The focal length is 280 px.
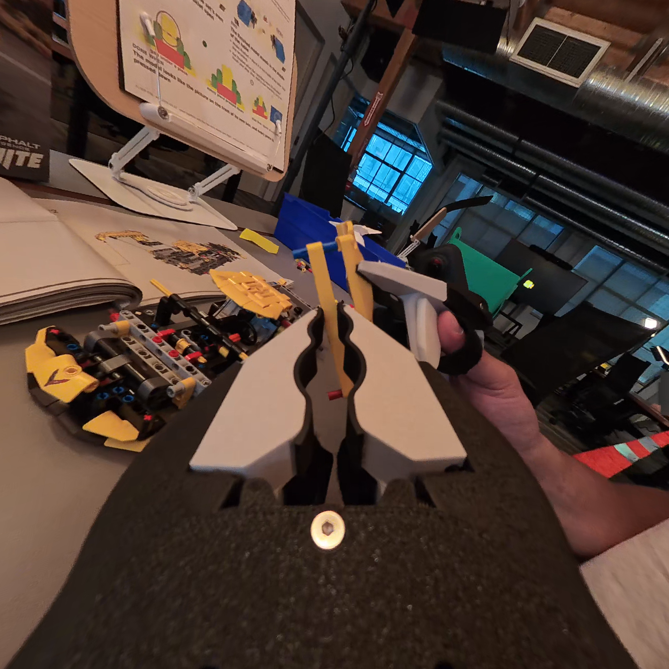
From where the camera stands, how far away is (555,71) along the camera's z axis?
8.272 ft

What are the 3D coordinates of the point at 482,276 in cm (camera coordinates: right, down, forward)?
(71.9, -28.2, 136.5)

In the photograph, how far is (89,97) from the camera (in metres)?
1.432

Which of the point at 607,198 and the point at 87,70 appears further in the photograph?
the point at 607,198

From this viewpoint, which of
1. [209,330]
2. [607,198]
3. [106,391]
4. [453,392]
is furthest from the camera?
[607,198]

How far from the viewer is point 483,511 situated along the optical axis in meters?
0.056

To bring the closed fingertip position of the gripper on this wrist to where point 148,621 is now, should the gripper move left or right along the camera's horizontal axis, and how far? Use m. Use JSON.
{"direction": "left", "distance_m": 0.026}

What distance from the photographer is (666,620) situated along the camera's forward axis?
0.598 ft

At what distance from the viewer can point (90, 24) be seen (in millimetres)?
283

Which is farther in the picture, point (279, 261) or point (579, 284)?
point (579, 284)

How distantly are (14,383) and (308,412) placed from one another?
0.609 feet

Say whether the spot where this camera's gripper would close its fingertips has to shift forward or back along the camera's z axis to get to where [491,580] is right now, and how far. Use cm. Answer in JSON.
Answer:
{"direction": "back", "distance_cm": 10.9}

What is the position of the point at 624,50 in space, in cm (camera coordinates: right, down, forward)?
(286.5, -280.0, 276.9)

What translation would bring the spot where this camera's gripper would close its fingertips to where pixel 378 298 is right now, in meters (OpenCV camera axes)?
(0.028, -0.009, 0.026)

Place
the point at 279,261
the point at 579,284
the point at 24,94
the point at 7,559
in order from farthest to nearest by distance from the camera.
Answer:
1. the point at 579,284
2. the point at 279,261
3. the point at 24,94
4. the point at 7,559

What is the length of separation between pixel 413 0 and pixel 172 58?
5082 millimetres

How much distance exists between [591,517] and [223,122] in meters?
0.642

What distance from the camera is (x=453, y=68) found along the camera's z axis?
14.501 ft

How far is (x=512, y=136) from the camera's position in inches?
173.79

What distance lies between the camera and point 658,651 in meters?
0.175

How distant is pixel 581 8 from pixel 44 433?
492.4 centimetres

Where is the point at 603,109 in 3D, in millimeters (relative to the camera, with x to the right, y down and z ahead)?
(2485, -2076, 2595)

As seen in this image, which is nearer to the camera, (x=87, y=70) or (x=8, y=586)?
(x=8, y=586)

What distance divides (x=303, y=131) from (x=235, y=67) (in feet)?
17.947

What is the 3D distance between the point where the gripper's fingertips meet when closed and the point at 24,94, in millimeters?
409

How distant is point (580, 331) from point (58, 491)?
1530 mm

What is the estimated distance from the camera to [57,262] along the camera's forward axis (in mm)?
214
